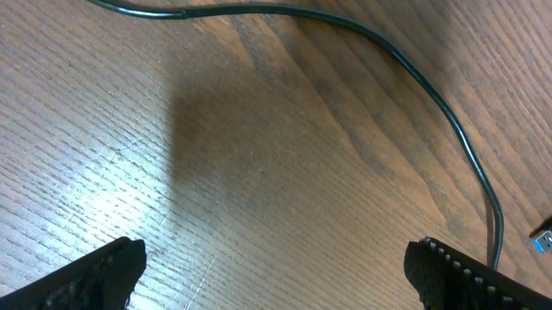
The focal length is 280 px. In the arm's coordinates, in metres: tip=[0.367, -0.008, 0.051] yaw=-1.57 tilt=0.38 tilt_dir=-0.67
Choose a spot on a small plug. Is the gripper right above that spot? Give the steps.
Small plug: at (539, 241)
Going straight down, the gripper lands at: (249, 198)
Error right in the image ≈ 0.213 m
Error up in the image ≈ -0.045 m
Image right, in the arm's axes = (cos(yaw), sin(yaw)) = (cos(-1.57), sin(-1.57)) = (0.001, -1.000)
Image up, in the arm's axes = (-sin(yaw), cos(yaw)) = (1.000, 0.001)
Move = error right × image right + error up × image up = 0.213 × (0.001, -1.000) + (-0.045) × (1.000, 0.001) = (-0.045, -0.213) m
Target = tip + move = (0.367, -0.008) + (-0.045, -0.213) = (0.322, -0.221) m
Length of the move = √((-0.045)² + (-0.213)²) = 0.218 m
Lined up (within 0.02 m)? 0.218 ≥ 0.02, so no
